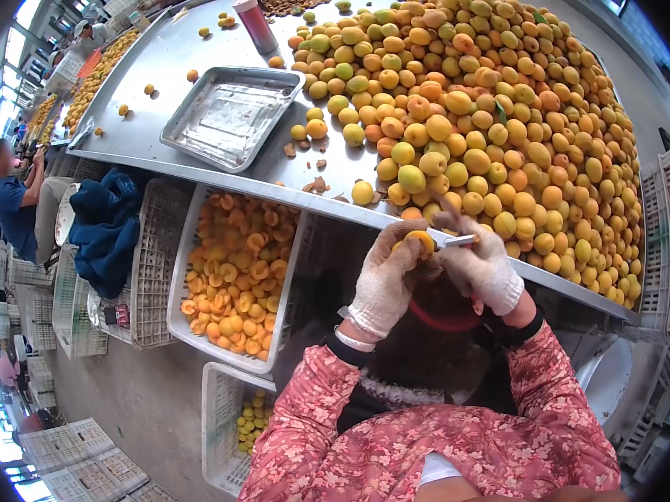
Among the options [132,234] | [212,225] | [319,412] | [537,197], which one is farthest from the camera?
[212,225]

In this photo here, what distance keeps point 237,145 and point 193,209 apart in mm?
269

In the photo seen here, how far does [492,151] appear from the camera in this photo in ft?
1.179

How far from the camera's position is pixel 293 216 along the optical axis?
0.661 m

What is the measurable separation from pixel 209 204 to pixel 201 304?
0.294 metres

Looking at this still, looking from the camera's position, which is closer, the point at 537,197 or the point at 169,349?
the point at 537,197

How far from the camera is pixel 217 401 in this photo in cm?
59.9

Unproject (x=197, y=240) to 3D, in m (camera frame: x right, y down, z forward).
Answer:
(-0.391, -0.029, 0.660)

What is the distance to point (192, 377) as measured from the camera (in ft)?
2.869

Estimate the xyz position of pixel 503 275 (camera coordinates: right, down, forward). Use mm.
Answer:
(187, 27, 241)

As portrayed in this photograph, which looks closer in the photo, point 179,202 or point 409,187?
point 409,187

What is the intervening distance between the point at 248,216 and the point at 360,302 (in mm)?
460

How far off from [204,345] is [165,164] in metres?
0.465

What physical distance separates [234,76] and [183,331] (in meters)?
0.703

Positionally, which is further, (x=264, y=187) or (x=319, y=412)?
(x=264, y=187)

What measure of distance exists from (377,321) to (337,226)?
0.627 m

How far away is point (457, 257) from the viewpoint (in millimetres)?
262

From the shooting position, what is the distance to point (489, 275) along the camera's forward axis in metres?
0.243

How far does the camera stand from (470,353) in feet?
2.291

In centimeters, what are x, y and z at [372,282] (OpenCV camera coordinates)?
(4.3, 3.6, 29.1)

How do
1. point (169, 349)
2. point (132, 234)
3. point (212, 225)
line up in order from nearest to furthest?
point (132, 234)
point (212, 225)
point (169, 349)

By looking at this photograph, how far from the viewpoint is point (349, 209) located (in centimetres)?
39.0

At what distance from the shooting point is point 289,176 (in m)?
0.471
